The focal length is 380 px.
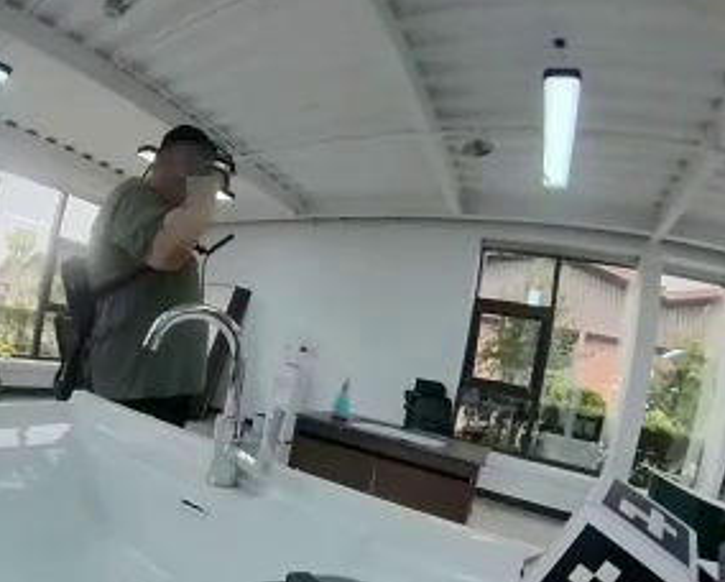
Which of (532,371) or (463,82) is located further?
(532,371)

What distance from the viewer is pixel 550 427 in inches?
135.48

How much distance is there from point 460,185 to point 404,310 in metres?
1.301

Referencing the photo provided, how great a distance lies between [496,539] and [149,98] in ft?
10.651

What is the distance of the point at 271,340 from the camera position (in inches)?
171.37

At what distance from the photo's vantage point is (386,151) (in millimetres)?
3257

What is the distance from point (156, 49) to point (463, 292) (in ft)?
10.512

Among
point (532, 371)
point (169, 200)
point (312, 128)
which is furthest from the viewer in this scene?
point (532, 371)

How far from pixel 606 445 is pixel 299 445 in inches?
125.57

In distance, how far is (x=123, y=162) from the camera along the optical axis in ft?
12.256

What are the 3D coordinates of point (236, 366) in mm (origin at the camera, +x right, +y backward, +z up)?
(-176, -513, -102)

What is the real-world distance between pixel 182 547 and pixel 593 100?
2.831m

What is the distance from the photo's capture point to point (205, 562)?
0.388m

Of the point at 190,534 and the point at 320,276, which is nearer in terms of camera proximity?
the point at 190,534

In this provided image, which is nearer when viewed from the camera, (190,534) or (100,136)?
(190,534)

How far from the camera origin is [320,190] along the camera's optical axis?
4191 mm

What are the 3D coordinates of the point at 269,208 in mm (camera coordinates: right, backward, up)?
(-1039, -4439, 980)

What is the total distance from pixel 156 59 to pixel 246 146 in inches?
47.22

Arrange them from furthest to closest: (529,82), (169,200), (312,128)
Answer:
(312,128)
(529,82)
(169,200)

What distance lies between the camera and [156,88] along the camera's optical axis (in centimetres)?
257.3

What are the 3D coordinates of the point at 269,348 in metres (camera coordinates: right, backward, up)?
(-1.069, -4.342, -0.645)

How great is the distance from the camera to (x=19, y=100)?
8.080 feet

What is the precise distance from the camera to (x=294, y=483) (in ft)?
1.624
